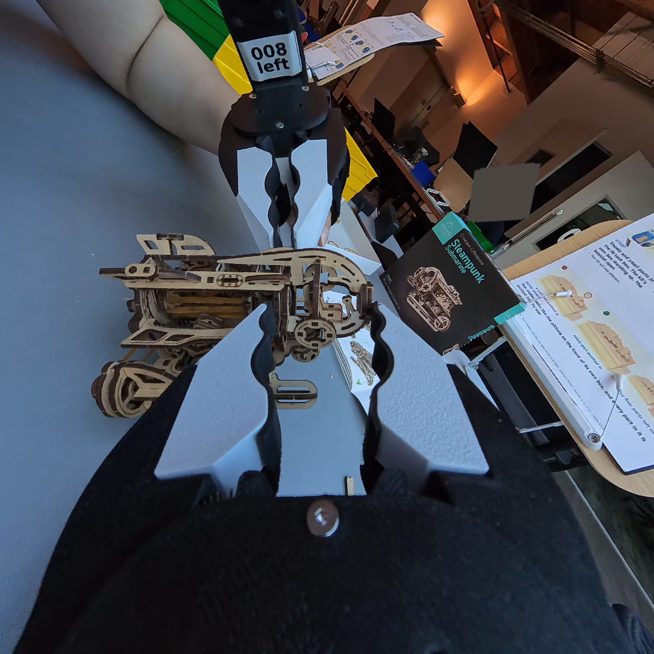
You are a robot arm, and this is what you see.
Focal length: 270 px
Between the surface at (340, 95) and the surface at (64, 189), the one more in the foreground is the surface at (64, 189).
Of the surface at (183, 49) and the surface at (317, 633), the more remote from the camera is the surface at (183, 49).
The surface at (219, 279) lies at roughly 0.139 m from the camera.
The depth of the surface at (17, 577) is 0.116 m.
The range from the camera to the surface at (161, 209) is 0.281 m.
The direct distance between the surface at (183, 49) and the surface at (161, 209) works out to 0.180 m.
